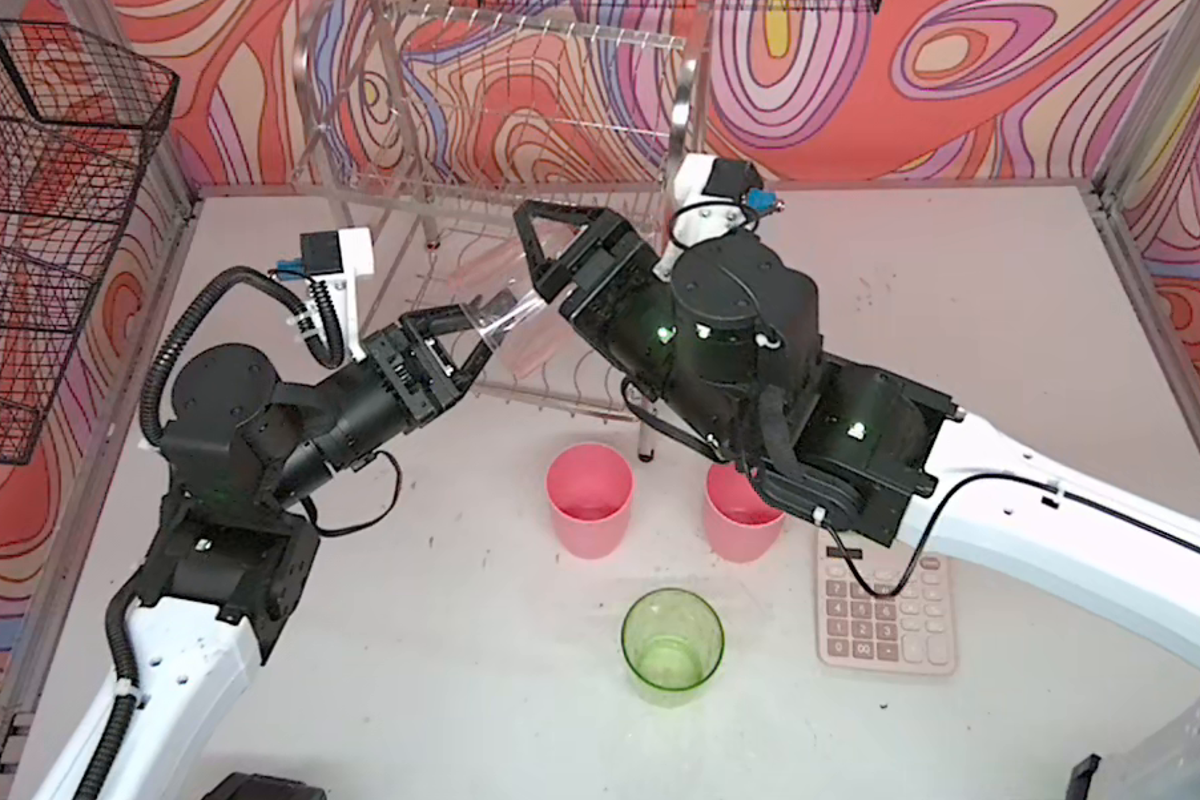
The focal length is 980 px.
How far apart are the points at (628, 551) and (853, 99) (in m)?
0.616
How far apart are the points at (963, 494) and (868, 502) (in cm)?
5.4
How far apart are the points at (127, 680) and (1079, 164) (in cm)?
123.0
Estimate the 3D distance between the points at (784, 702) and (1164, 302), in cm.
71.7
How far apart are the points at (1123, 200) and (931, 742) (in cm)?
78.6
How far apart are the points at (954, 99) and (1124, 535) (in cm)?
81.9
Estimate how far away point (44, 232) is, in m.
0.955
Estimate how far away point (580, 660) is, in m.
0.878
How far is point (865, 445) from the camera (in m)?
0.491
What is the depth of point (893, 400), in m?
0.509
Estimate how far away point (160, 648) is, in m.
0.506
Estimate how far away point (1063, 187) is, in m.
1.284
